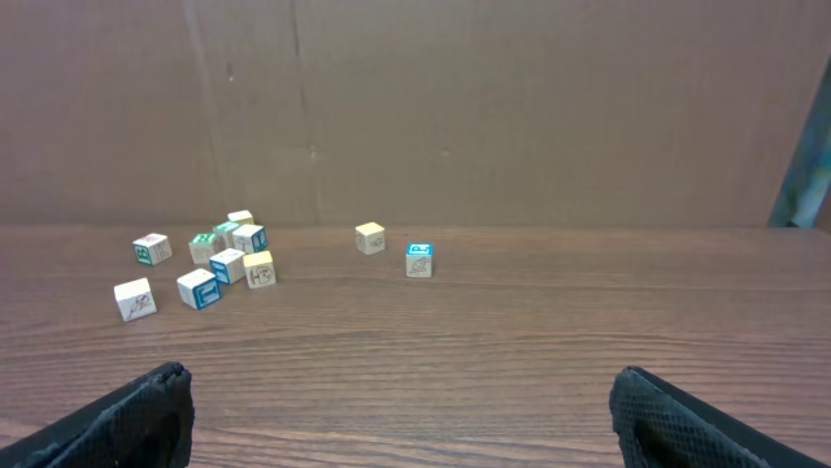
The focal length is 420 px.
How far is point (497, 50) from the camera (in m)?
0.537
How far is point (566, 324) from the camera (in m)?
0.411
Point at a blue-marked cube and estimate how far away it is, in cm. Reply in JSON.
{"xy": [249, 235], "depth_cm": 54.5}
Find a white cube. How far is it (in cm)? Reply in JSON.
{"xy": [134, 297], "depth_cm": 42.7}
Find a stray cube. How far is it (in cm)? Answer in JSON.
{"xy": [200, 293], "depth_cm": 44.4}
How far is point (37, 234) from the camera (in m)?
0.629
